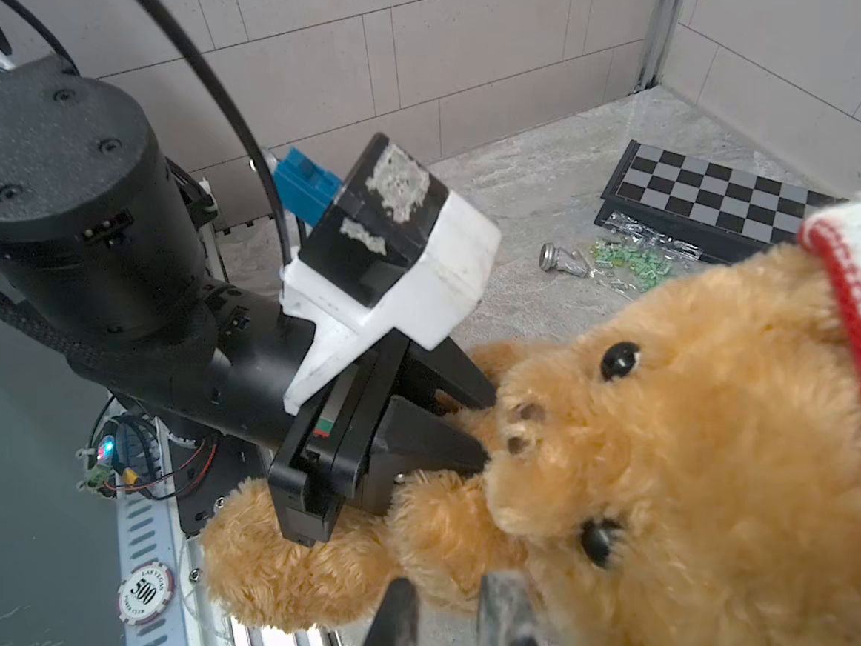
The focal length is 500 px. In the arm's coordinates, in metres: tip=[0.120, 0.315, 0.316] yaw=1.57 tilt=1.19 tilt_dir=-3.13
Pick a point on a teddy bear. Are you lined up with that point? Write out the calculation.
Teddy bear: pixel (753, 460)
Where the gripper would land, going straight down: below the image
Gap right in the image ≈ 0.067 m
Gap up in the image ≈ 0.023 m
Image right, in the arm's axes = (cos(yaw), sin(yaw)) = (cos(1.57), sin(1.57)) = (0.001, 1.000)
Image up, in the arm's axes = (-sin(yaw), cos(yaw)) = (-1.000, 0.001)
Move = gap right × image right + gap up × image up = 0.067 × (0.001, 1.000) + 0.023 × (-1.000, 0.001) = (-0.023, 0.067) m
Goal = tip + move = (0.120, 0.315) + (-0.023, 0.067) = (0.097, 0.382) m
Distance to move = √((-0.023)² + 0.067²) = 0.071 m
Lined up (within 0.02 m)? 0.071 ≥ 0.02, so no
